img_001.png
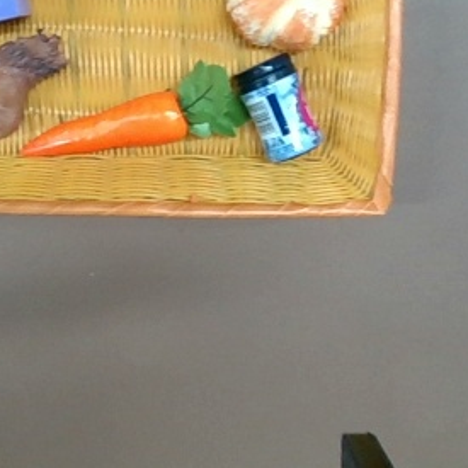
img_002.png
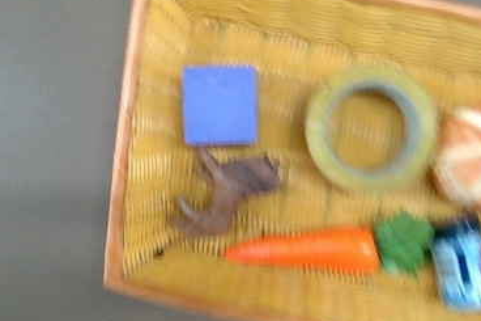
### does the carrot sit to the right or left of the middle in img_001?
Left.

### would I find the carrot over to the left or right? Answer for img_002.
Right.

